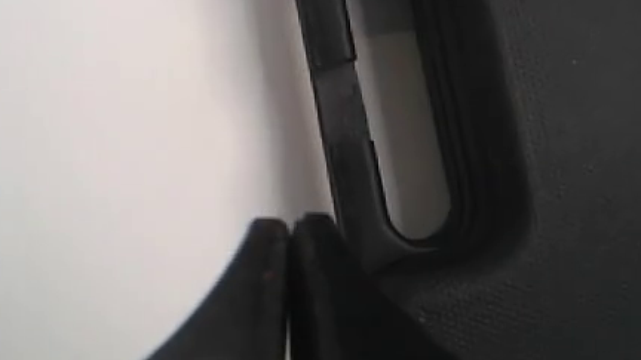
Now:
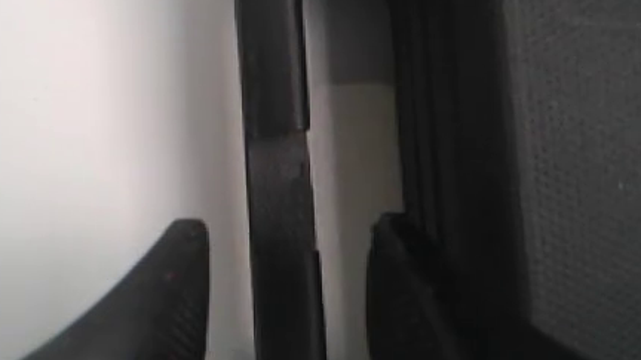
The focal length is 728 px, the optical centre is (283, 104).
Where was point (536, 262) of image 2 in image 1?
[522, 121]
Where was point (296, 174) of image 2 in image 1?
[350, 92]
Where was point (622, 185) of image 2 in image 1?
[576, 62]
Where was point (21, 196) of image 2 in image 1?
[156, 142]
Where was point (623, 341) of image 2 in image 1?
[590, 167]
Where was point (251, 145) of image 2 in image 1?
[317, 76]
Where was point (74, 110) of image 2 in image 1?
[186, 77]
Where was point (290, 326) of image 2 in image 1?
[359, 194]
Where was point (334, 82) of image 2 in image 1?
[372, 35]
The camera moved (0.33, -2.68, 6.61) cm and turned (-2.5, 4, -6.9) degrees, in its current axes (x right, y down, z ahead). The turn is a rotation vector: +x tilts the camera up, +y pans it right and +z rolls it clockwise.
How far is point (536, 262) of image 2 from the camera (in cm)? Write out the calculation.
Match in image 1: (522, 121)
Lens distortion: small
Corrected for the turn = (522, 121) rotated by (2.5, -4, 6.9) degrees = (465, 114)
Parallax in y = 114 - 262 = -148 px
Pixels from centre = 114 - 104 = 10 px
Depth = (focal length · move down - pixels from centre · move ahead) / parallax = (728 · (-2.68) - 10 · 6.61) / (-148) = (-1951.04 - 66.1) / (-148) = -2017.14 / (-148) = 13.6 cm
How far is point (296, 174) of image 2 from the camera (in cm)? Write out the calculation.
Match in image 1: (350, 92)
Lens distortion: small
Corrected for the turn = (350, 92) rotated by (2.5, -4, 6.9) degrees = (302, 65)
Parallax in y = 65 - 174 = -109 px
Pixels from centre = 65 - 104 = -39 px
Depth = (focal length · move down - pixels from centre · move ahead) / parallax = (728 · (-2.68) - (-39) · 6.61) / (-109) = (-1951.04 - (-257.79)) / (-109) = -1693.25 / (-109) = 15.5 cm
